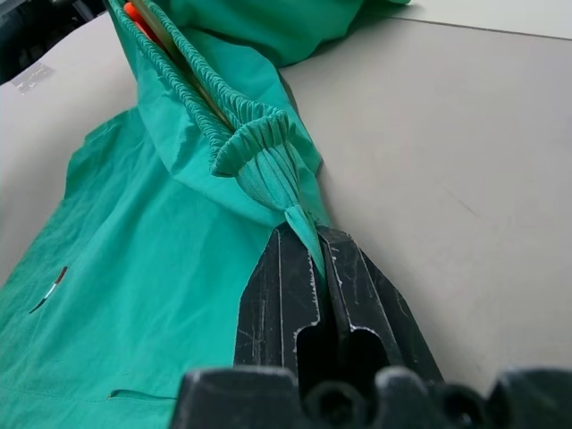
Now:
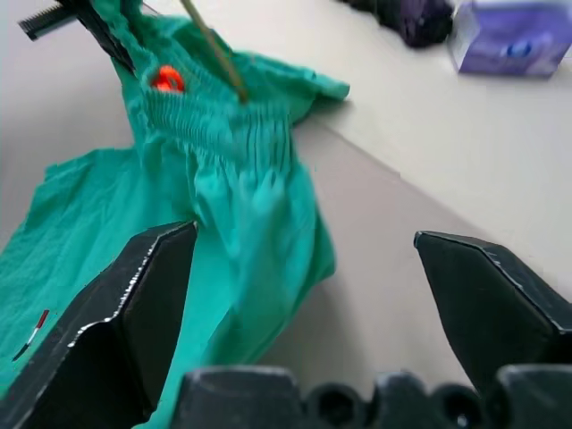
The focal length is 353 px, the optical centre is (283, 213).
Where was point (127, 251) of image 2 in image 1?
on the gripper
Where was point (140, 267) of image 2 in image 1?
on the gripper
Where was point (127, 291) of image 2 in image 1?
on the gripper
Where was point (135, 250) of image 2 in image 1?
on the gripper
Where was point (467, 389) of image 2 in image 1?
on the gripper
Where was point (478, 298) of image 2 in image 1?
on the gripper
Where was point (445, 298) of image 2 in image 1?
on the gripper
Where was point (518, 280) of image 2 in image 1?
on the gripper
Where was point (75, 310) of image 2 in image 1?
on the gripper
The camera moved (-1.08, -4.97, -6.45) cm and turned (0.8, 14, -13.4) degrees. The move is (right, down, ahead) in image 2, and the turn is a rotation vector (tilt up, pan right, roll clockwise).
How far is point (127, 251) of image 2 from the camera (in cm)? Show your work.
Match in image 1: it moves with the camera, so can't triangulate
Depth by eye ≈ 7.1 cm
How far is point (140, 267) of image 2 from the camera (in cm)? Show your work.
Match in image 1: it moves with the camera, so can't triangulate
Depth by eye ≈ 6.6 cm
